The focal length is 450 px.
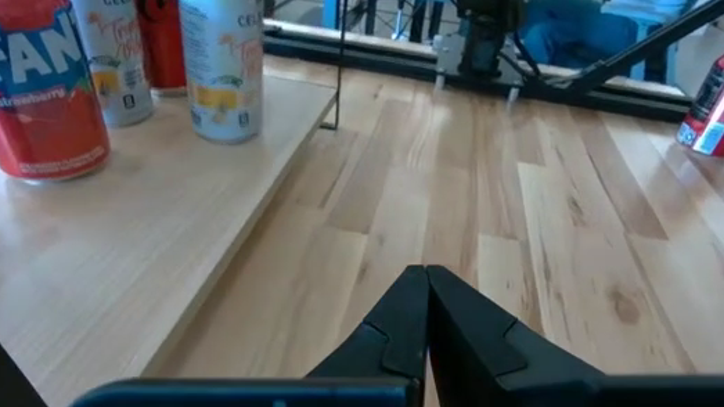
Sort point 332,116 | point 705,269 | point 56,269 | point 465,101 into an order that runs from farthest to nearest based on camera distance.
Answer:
point 465,101 > point 332,116 > point 705,269 > point 56,269

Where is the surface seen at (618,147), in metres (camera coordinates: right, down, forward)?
(0.320, -0.070, 0.542)

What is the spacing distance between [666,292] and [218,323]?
1.079 feet

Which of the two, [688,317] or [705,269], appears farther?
[705,269]

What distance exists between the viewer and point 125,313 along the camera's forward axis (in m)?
0.224

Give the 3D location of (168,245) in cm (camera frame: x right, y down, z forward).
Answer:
(-11.2, 2.5, 26.7)

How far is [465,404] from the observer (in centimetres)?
7.1

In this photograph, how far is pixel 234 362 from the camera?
0.257 m

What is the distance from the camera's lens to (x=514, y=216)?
1.311ft

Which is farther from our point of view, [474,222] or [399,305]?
[474,222]

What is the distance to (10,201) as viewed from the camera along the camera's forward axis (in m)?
0.286

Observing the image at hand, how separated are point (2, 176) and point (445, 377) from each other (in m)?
0.338

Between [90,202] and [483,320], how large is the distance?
292 millimetres

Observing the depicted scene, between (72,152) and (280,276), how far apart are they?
156mm

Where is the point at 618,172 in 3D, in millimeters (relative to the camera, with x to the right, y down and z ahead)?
(290, -35, 489)

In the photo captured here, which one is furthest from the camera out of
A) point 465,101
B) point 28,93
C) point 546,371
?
point 465,101

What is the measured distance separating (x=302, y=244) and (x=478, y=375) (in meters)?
0.289

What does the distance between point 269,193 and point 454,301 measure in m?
0.260

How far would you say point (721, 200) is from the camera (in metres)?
0.457

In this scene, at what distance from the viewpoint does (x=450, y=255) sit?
34.9cm

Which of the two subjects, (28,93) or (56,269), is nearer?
(56,269)

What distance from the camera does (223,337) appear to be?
0.888 ft

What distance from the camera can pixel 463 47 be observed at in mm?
650
